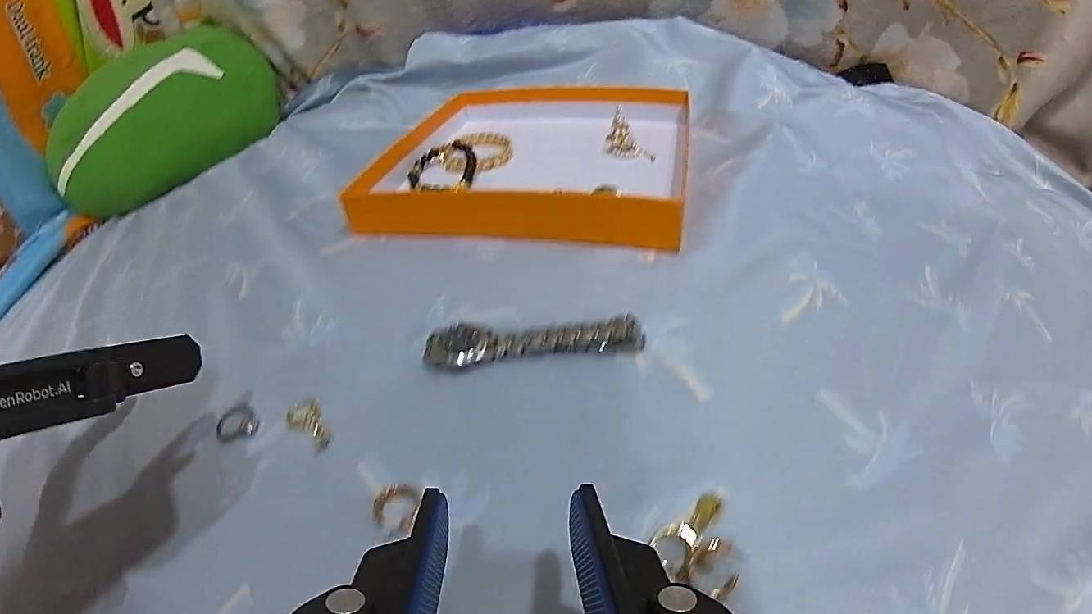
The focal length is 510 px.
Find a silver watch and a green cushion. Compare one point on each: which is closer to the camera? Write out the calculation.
Silver watch: pixel (461, 344), depth ≈ 21.2 cm
Green cushion: pixel (178, 104), depth ≈ 47.5 cm
Depths: 21.2 < 47.5
Closer to the camera: silver watch
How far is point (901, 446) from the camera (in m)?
0.150
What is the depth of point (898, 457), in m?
0.147
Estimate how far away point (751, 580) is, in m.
0.131
